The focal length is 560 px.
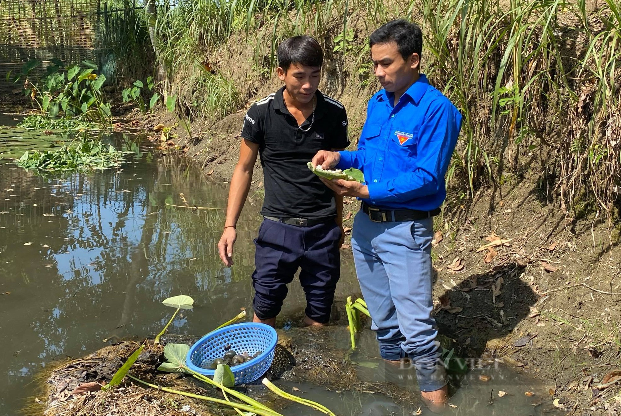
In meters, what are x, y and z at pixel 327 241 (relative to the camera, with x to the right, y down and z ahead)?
(0.10, 0.19, 3.14)

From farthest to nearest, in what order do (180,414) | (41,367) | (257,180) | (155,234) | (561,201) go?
(257,180) → (155,234) → (561,201) → (41,367) → (180,414)

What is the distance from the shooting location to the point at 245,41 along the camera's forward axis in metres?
8.31

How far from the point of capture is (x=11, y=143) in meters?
8.73

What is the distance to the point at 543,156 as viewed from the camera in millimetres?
3885

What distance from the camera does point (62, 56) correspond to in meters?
13.4

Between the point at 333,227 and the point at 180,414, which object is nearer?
the point at 180,414

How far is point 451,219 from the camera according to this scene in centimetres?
427

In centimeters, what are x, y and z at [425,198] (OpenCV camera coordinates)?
(54, -4, 263)

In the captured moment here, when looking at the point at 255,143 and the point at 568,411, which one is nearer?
the point at 568,411

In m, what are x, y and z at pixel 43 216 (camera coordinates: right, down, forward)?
(-2.60, 0.08, 5.39)

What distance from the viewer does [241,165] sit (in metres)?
3.12

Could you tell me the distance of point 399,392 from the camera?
9.15 feet

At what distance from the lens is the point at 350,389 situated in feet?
9.30

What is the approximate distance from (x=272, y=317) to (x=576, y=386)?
64.5 inches

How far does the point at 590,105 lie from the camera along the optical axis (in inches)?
133

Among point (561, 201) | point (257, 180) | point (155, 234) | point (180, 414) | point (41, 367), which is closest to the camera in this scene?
point (180, 414)

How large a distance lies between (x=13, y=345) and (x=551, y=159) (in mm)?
3568

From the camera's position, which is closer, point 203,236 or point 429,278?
point 429,278

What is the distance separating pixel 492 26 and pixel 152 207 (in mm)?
3754

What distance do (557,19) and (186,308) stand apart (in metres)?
3.29

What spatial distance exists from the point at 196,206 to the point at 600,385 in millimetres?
4241

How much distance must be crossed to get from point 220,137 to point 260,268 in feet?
16.3
